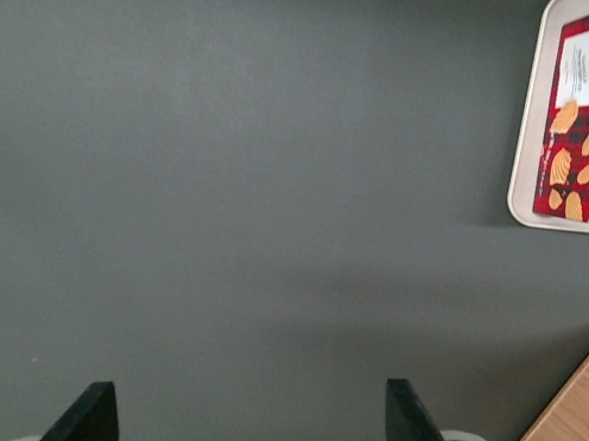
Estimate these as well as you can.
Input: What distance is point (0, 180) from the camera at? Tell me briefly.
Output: Measured from the camera, point (0, 180) is 554 millimetres away.
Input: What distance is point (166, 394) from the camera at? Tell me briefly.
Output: Measured from the camera, point (166, 394) is 596 millimetres away.
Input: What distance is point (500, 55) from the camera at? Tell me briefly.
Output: Measured from the camera, point (500, 55) is 534 millimetres away.
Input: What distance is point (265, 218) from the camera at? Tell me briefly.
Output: Measured from the camera, point (265, 218) is 561 millimetres away.
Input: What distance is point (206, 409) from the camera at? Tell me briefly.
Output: Measured from the camera, point (206, 409) is 599 millimetres away.
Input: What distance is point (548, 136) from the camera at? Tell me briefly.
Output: Measured from the camera, point (548, 136) is 540 millimetres away.
